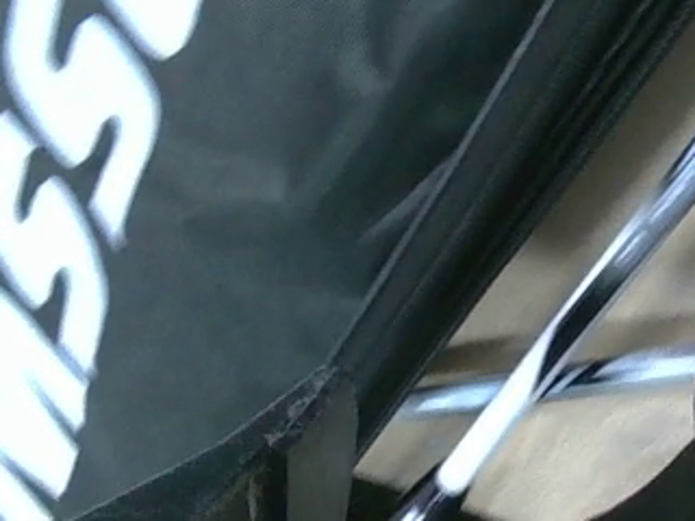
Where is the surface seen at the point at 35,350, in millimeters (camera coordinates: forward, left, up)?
(257, 77, -23)

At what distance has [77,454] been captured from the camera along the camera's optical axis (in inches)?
10.15

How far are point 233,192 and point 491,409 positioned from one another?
71 millimetres

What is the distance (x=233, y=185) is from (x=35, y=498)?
4.87 inches

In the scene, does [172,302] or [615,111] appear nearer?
[615,111]

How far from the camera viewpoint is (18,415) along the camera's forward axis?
0.883ft

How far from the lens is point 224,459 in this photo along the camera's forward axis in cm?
10.7

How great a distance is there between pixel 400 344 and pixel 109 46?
0.09 metres

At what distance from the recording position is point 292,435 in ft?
0.37

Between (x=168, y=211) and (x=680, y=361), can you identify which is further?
(x=168, y=211)

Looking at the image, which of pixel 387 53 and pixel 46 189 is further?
pixel 46 189

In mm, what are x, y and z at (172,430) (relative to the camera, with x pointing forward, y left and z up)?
(232, 40, -40)

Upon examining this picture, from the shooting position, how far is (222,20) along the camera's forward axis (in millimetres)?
196

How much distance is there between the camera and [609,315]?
0.18 meters

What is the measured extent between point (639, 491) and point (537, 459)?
0.02m

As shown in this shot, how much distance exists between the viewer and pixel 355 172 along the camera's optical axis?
0.608 feet

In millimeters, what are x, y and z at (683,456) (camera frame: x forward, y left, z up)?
(177, -66, -39)

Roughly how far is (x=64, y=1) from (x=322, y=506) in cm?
14.7

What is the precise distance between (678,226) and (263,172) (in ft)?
0.28

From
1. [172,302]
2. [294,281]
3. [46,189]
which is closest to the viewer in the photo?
[294,281]

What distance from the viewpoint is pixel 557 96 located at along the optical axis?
0.501 feet

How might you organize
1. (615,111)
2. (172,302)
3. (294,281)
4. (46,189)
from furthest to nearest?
(46,189) > (172,302) > (294,281) > (615,111)

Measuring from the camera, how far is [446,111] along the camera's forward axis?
6.72 inches
